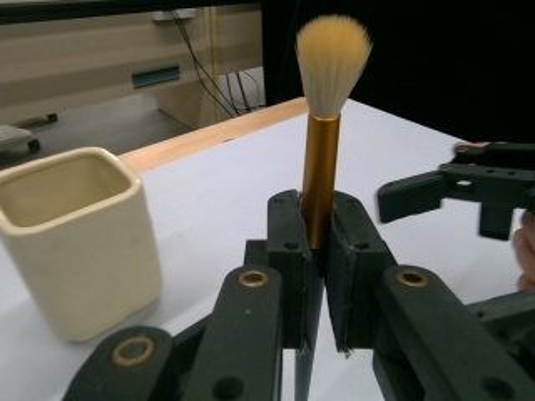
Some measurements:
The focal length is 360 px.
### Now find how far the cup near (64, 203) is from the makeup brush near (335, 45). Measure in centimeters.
25.9 cm

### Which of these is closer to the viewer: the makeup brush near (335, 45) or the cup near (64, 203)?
the makeup brush

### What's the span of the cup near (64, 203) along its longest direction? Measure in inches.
5.0 in

